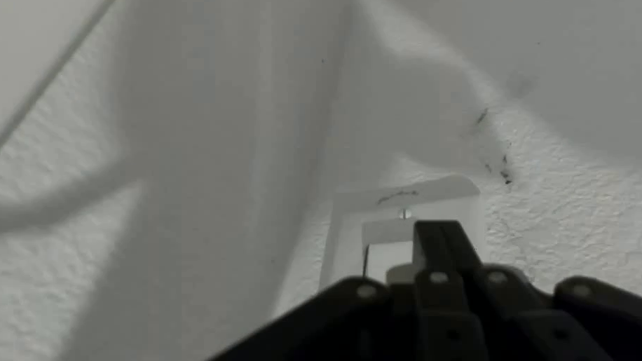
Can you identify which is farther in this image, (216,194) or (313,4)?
(313,4)

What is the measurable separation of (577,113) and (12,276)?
0.775 ft

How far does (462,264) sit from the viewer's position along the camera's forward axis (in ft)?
0.442

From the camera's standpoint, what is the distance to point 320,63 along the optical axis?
1.056 feet

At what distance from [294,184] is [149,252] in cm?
10.4

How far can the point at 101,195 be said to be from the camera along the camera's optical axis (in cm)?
15.9

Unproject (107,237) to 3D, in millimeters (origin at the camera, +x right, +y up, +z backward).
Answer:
(-65, -18, -159)

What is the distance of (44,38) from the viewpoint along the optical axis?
148mm

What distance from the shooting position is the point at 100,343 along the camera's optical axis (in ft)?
0.502

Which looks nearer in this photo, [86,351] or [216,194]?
[86,351]

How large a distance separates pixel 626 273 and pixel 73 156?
19.2cm

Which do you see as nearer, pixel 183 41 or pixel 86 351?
pixel 86 351

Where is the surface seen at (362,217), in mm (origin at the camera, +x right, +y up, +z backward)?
(21, -18, -251)

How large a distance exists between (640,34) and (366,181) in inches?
6.27

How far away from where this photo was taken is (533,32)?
0.296 meters

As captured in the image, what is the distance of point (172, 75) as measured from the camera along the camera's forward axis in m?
0.196

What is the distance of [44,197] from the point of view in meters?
0.143
